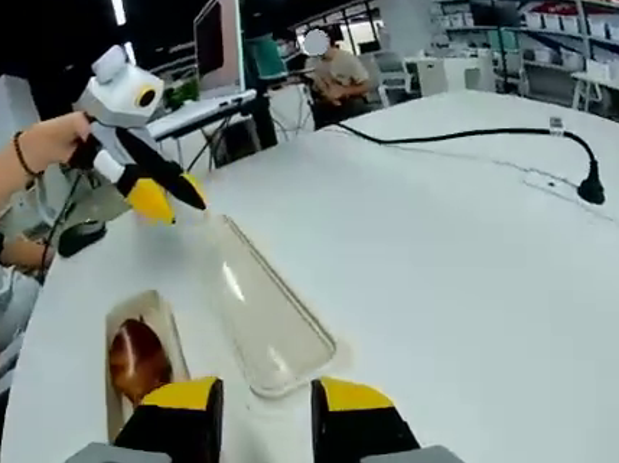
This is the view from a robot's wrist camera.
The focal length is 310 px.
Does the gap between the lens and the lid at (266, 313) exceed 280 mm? no
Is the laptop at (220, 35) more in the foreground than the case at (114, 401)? no
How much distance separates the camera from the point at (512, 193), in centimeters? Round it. 27 cm
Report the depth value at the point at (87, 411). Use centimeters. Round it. 14 cm
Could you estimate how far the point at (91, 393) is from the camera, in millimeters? 155 mm
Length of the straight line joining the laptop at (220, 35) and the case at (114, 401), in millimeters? 640 mm
